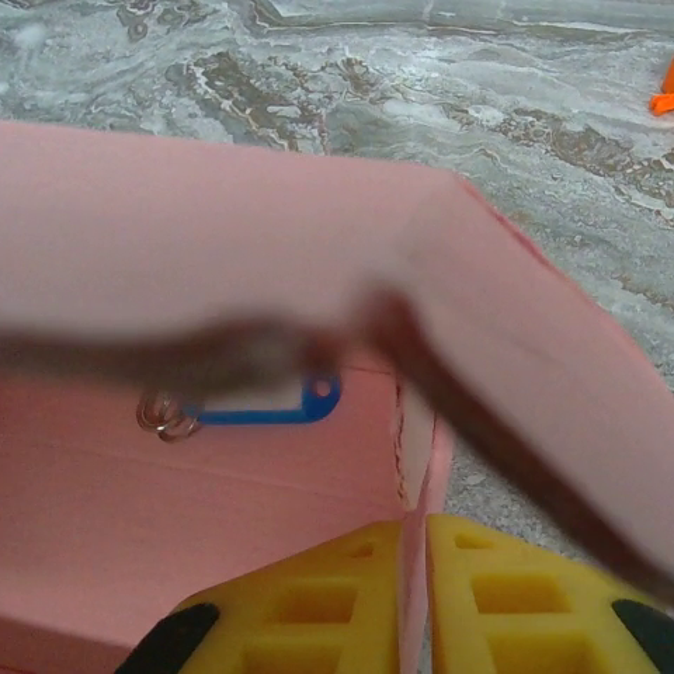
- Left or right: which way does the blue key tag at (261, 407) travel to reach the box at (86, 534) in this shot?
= left
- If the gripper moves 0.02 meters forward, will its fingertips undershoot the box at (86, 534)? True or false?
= true
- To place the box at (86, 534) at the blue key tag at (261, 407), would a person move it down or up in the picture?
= up
